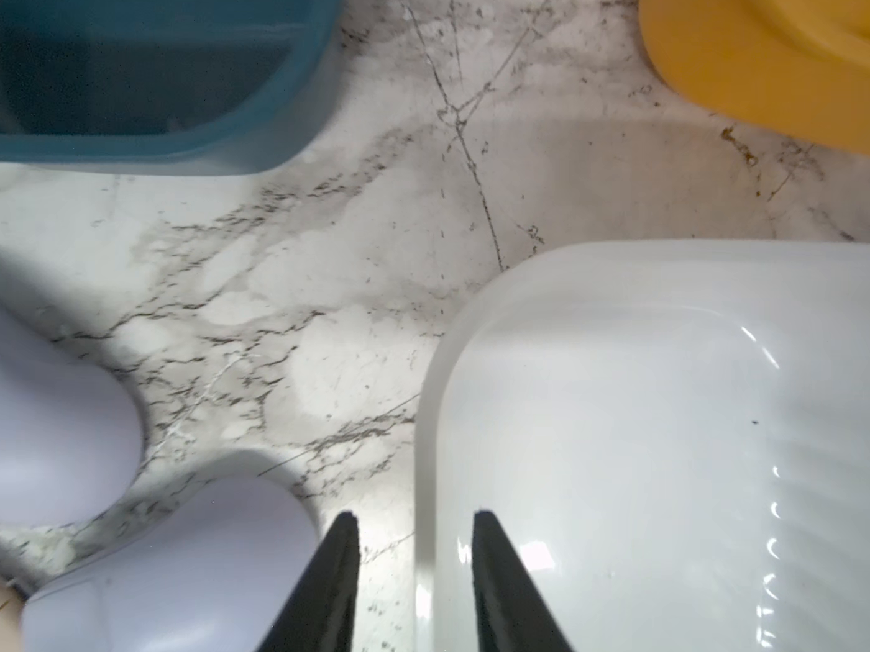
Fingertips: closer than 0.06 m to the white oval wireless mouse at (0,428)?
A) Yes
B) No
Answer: B
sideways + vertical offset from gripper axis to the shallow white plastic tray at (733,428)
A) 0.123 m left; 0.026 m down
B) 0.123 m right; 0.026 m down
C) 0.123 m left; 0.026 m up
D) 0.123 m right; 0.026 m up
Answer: B
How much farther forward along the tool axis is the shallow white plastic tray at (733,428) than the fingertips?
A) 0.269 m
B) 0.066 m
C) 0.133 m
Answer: B
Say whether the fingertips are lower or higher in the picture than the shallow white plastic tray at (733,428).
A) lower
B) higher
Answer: A
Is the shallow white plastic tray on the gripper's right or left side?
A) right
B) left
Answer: A
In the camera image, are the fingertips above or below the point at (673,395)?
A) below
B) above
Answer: A
